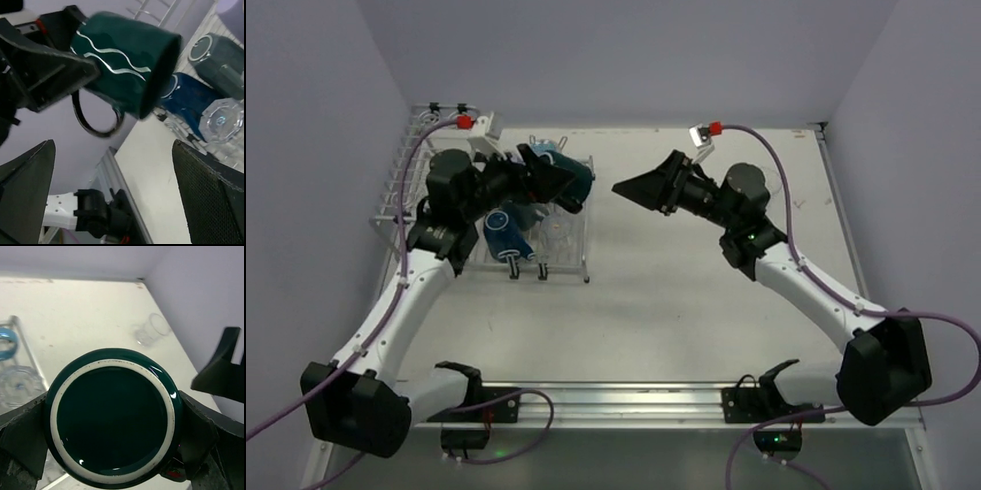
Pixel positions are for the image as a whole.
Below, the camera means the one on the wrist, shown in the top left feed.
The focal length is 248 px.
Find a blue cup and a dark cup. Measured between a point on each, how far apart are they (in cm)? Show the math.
Blue cup: at (191, 101), depth ≈ 40.8 cm
Dark cup: at (222, 61), depth ≈ 37.3 cm
Difference across the image ≈ 7.0 cm
Depth difference = 40.8 - 37.3 = 3.5 cm
Straight-line distance = sqrt(difference across the image^2 + depth difference^2) = sqrt(7.0^2 + 3.5^2) = 7.8 cm
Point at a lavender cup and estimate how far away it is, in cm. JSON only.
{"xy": [235, 11], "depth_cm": 38.3}
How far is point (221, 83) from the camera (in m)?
0.398
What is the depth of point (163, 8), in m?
0.709
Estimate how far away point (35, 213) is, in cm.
11.4
